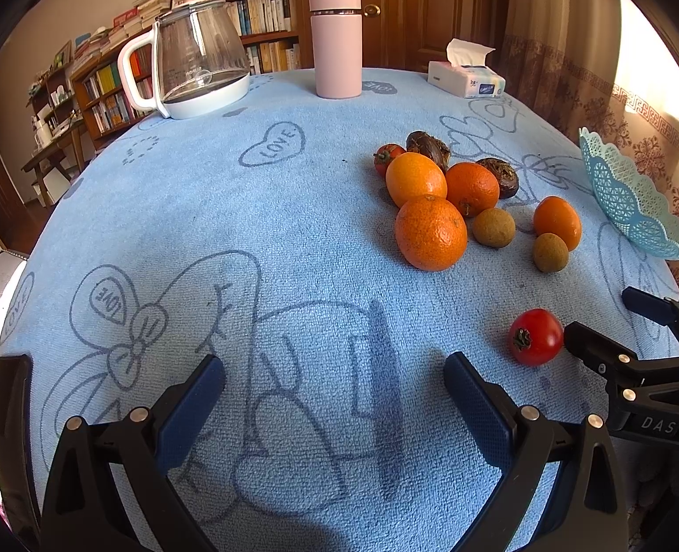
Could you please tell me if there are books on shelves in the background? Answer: Yes, there are.
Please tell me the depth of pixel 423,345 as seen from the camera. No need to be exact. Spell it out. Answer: eleven centimetres
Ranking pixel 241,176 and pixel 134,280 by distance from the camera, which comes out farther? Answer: pixel 241,176
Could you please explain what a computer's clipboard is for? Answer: It temporarily holds copied or cut content so that it can be pasted elsewhere.
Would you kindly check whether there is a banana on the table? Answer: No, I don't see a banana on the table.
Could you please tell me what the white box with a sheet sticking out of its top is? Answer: A box of tissues.
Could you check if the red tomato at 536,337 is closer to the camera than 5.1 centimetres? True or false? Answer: false
